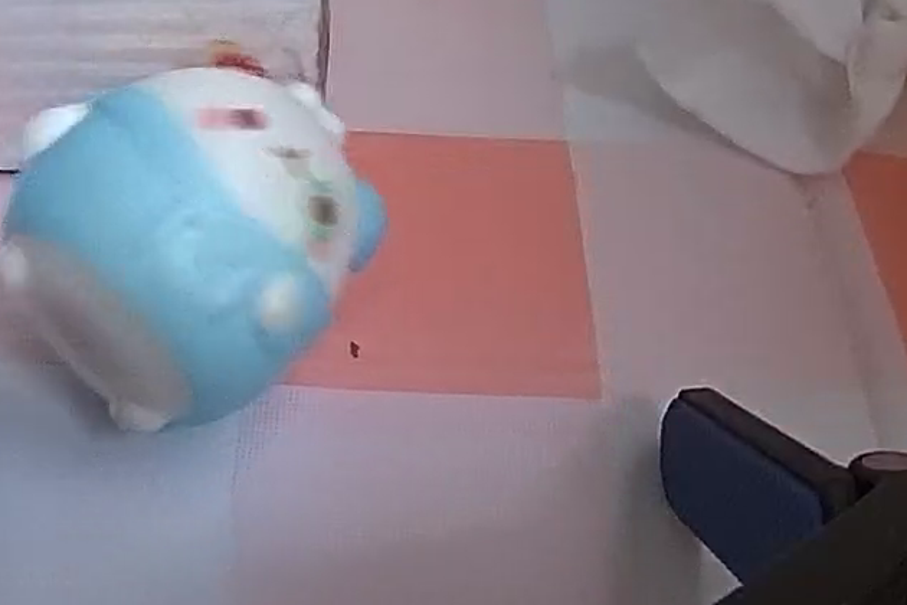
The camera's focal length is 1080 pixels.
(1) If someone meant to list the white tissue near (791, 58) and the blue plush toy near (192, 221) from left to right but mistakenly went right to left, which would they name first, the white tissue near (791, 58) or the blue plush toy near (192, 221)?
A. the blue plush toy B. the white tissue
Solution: B.
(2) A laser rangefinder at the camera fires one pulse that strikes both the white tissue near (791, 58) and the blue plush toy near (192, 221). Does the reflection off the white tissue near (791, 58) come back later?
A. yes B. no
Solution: A.
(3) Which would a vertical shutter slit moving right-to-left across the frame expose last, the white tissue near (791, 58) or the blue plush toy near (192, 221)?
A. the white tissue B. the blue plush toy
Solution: B.
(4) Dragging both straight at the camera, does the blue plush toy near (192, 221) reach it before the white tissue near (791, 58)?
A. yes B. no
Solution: A.
